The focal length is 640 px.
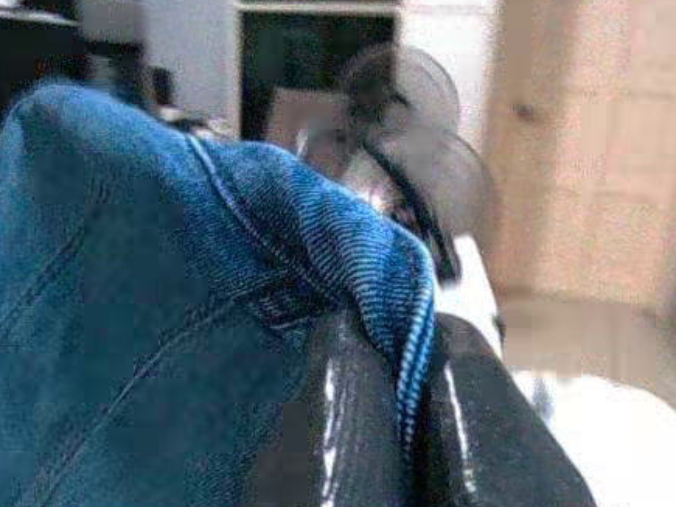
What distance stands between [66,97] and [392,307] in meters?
0.130

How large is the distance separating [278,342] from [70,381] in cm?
7.5

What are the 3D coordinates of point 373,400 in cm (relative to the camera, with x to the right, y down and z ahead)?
(0.4, 1.6, 6.7)

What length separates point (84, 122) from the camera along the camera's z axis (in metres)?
0.159

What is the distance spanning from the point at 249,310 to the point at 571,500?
6.7cm

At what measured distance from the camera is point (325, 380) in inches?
2.67

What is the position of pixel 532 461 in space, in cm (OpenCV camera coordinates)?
(1.9, 2.1, 6.2)

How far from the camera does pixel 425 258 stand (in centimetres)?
8.5

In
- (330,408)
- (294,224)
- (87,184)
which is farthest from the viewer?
(87,184)

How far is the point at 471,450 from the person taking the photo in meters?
0.063

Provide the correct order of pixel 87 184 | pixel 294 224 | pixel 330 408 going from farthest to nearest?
pixel 87 184
pixel 294 224
pixel 330 408

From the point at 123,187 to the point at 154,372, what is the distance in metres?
0.041

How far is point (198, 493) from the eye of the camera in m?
0.114

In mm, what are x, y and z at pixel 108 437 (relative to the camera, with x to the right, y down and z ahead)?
(-51, 41, 139)

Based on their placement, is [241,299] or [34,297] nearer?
[241,299]

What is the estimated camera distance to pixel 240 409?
0.371ft

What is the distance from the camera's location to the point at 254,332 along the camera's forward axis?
11.2 centimetres

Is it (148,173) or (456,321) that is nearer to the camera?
(456,321)

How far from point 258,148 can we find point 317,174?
0.053 ft

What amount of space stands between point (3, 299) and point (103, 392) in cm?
5.2

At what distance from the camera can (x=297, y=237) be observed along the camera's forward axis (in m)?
0.104

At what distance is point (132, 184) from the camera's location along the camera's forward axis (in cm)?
13.6
